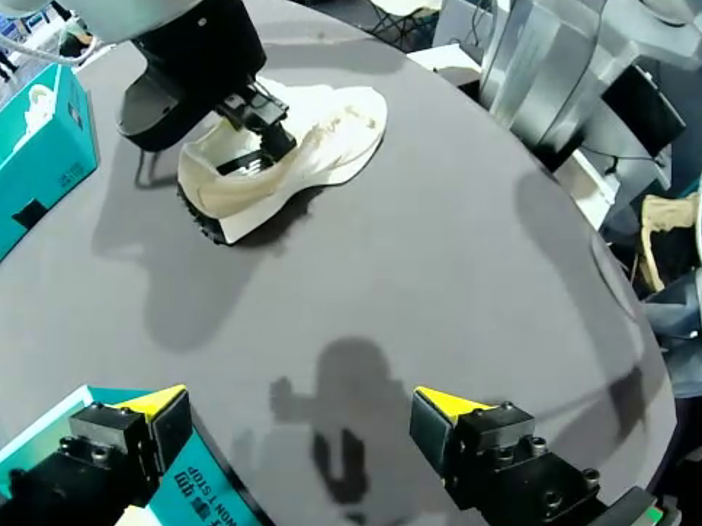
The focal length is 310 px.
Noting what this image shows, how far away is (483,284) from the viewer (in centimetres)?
33.7

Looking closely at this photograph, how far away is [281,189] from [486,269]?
25.4cm

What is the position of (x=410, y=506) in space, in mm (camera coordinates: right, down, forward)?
(70, 246, 239)

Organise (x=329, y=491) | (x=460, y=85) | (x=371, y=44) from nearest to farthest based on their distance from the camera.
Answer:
(x=329, y=491) < (x=371, y=44) < (x=460, y=85)

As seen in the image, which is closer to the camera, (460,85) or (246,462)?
(246,462)

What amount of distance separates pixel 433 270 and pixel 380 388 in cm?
14.1

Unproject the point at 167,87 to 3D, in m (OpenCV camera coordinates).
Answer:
(-0.116, -0.120, 0.153)

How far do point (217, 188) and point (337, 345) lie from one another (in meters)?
0.193

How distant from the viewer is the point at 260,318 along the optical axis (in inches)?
11.93

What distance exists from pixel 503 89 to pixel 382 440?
2.661 ft

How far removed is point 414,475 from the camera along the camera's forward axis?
252mm

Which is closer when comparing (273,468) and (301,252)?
(273,468)

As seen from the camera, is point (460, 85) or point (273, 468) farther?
point (460, 85)

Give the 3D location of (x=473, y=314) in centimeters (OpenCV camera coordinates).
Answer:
(13.8, 5.5, 32.2)

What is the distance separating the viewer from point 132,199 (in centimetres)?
34.9

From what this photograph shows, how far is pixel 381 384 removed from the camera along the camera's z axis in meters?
0.287

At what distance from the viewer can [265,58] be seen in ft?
0.601

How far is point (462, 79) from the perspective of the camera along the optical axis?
84.6 cm

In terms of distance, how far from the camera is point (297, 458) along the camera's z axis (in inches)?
9.92

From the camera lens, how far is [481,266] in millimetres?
345

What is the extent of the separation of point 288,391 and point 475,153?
0.408m

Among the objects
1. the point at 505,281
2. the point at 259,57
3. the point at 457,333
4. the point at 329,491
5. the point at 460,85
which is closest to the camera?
the point at 259,57

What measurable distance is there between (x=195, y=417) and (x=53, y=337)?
0.254 metres
